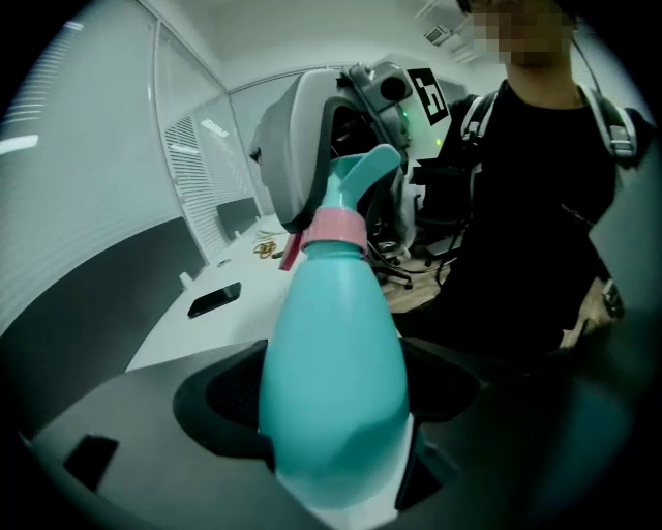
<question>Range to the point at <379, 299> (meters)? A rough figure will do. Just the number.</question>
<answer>0.08</answer>
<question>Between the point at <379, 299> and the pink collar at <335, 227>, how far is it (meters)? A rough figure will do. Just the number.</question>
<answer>0.05</answer>
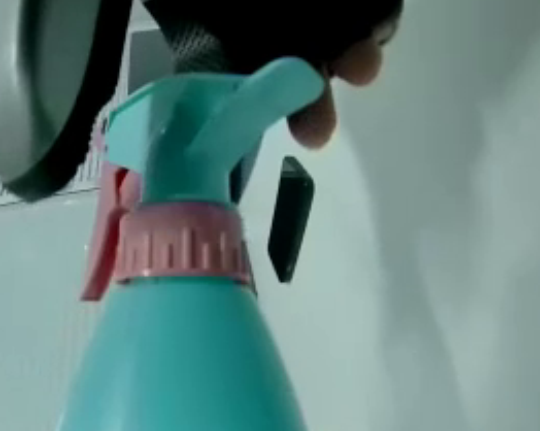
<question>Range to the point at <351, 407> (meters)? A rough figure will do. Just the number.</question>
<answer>0.26</answer>
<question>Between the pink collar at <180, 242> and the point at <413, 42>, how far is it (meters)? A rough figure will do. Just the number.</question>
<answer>0.19</answer>
